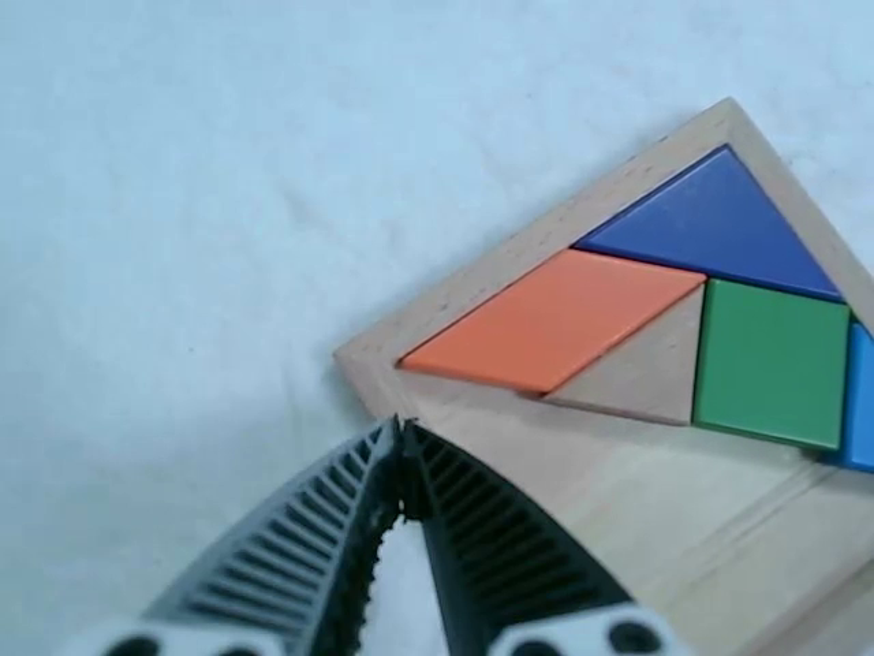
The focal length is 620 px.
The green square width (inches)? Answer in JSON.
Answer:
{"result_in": 1.4}
